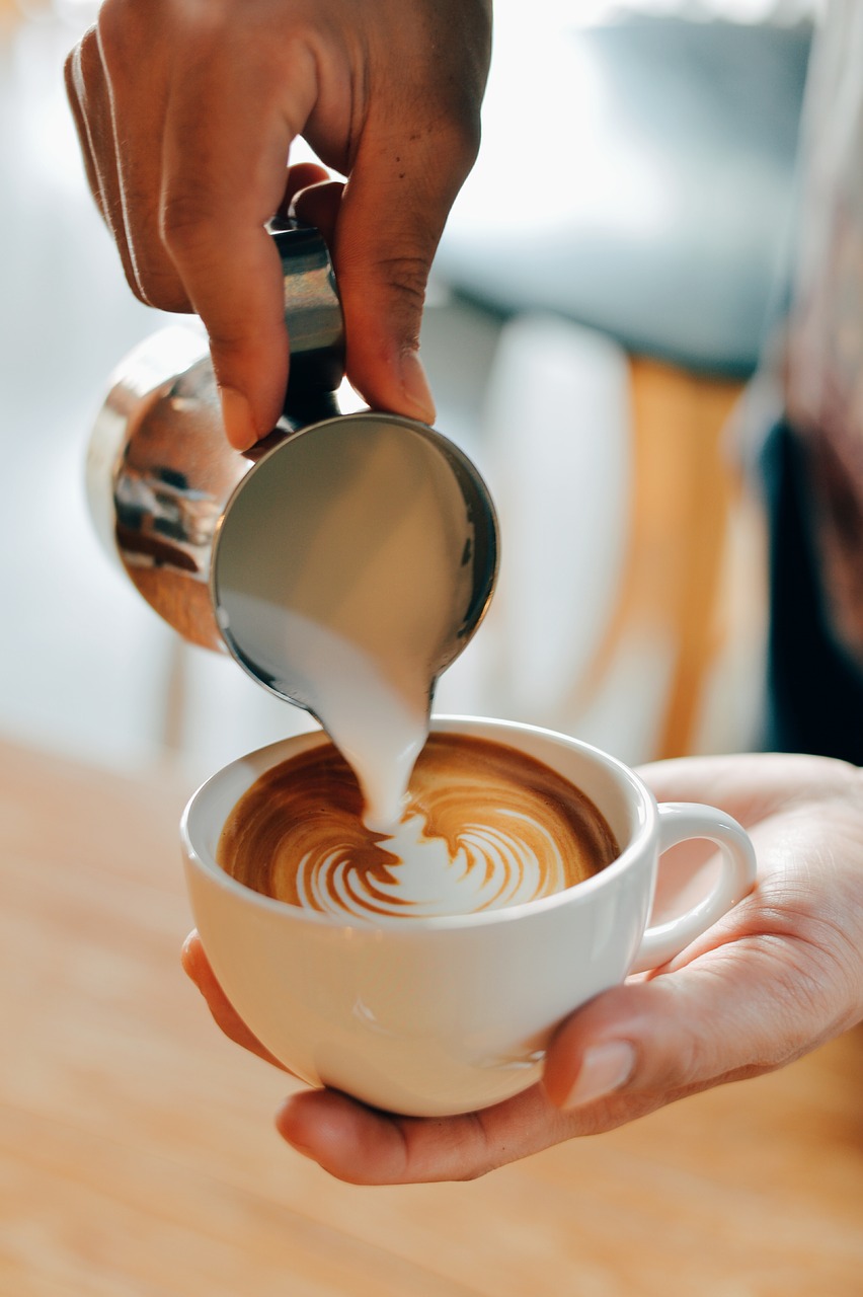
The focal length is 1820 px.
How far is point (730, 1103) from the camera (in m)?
0.43
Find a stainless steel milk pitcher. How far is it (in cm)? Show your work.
Position in the image: (208, 480)
Endpoints: (91, 441), (495, 519)
Span in the image = sqrt((495 - 91)^2 + (519 - 441)^2) = 411 px
True span: about 9.6 cm
Distance = focal length * true span / span in the image = 1820 * 9.6 / 411 = 42.5 cm
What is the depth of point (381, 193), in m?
0.41
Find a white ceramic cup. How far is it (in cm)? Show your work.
Position in the image: (458, 965)
Endpoints: (228, 992), (753, 880)
Span in the image = sqrt((753 - 228)^2 + (992 - 880)^2) = 537 px
True span: about 10.6 cm
Distance = focal length * true span / span in the image = 1820 * 10.6 / 537 = 35.9 cm
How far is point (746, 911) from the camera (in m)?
0.42
